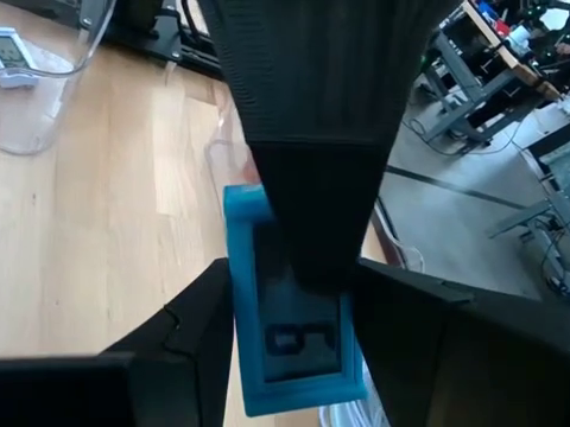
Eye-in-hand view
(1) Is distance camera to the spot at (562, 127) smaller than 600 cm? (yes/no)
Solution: yes
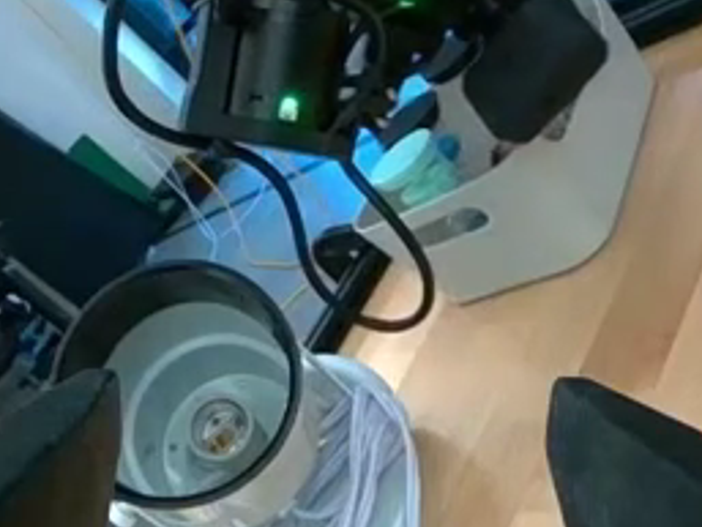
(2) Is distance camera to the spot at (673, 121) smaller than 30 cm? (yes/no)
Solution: no
